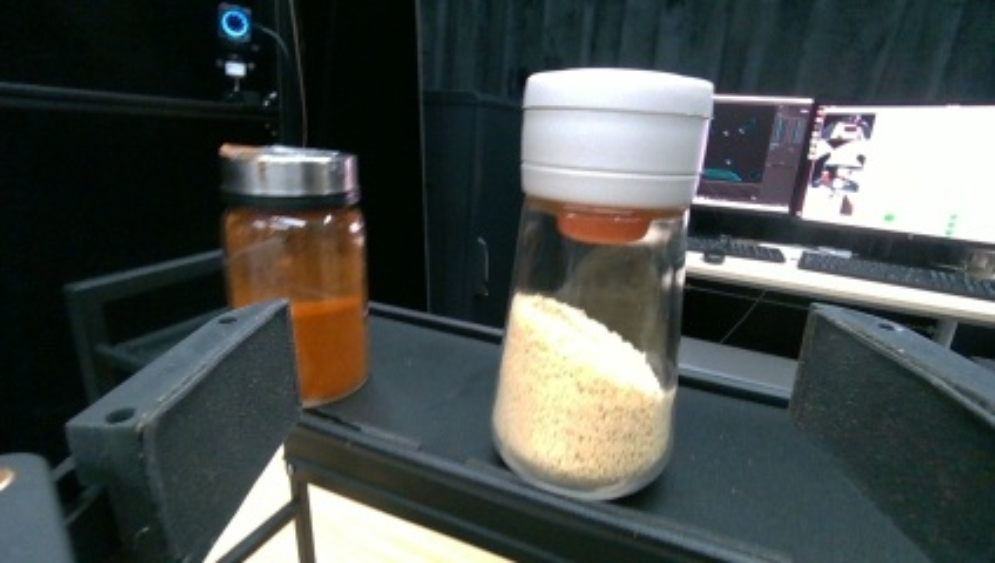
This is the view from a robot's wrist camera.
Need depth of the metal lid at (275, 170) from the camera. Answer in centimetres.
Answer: around 20.0 centimetres
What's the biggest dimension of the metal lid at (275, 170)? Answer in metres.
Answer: around 0.053 metres
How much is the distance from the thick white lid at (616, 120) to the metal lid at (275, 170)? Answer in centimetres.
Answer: around 13.2 centimetres
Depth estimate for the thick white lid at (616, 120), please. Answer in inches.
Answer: around 6.1 inches
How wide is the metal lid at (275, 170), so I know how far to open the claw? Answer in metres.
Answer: around 0.019 metres
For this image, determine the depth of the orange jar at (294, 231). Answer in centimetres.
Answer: around 20.8 centimetres
